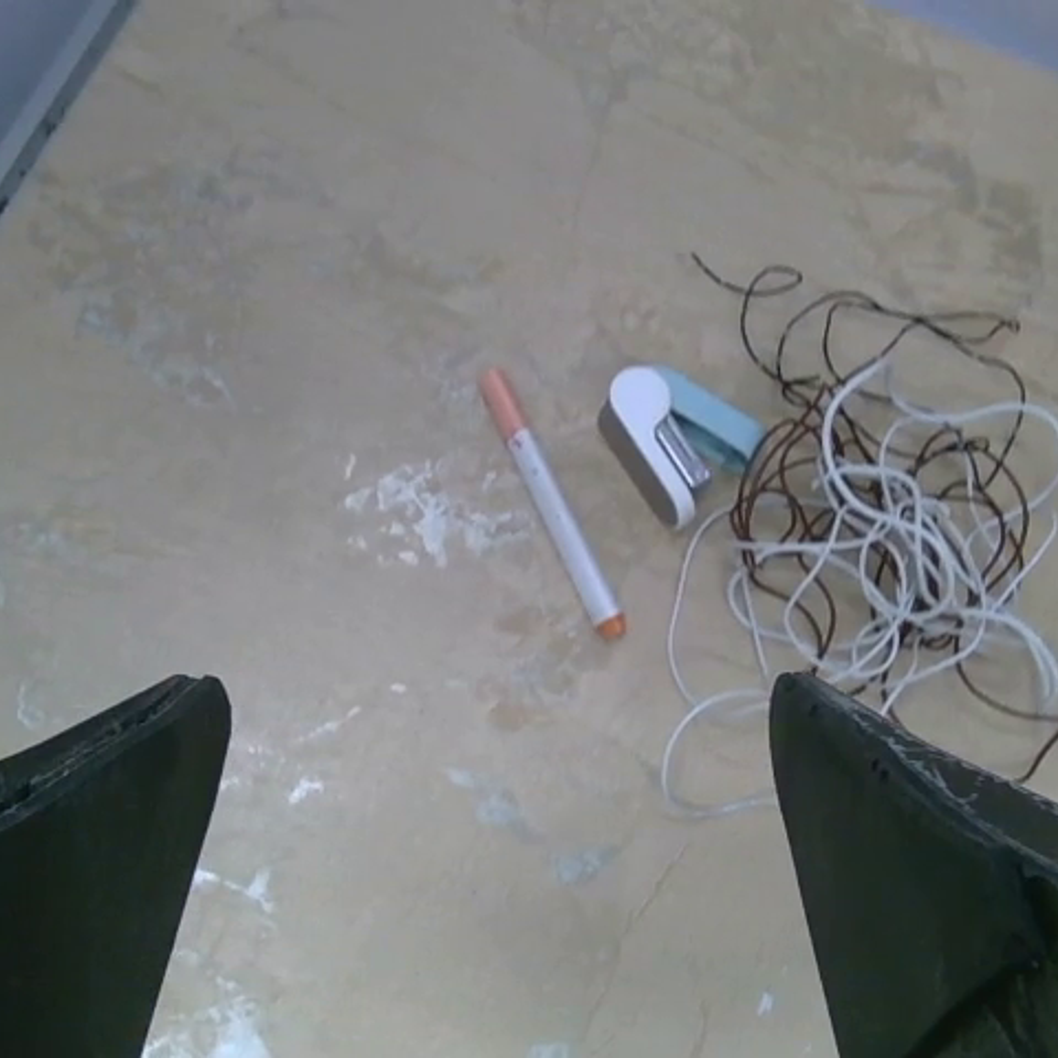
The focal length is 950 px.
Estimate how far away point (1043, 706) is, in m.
0.400
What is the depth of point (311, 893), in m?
0.351
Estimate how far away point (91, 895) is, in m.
0.103
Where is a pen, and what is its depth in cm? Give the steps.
Pixel: (499, 397)
Opposite edges: (486, 373), (617, 638)
Size in the image = √((617 − 486)² + (638 − 373)²) = 296 px
True size ≈ 12.4 cm
Distance = focal length × true size / size in the image = 950 × 12.4 / 296 = 39.8 cm
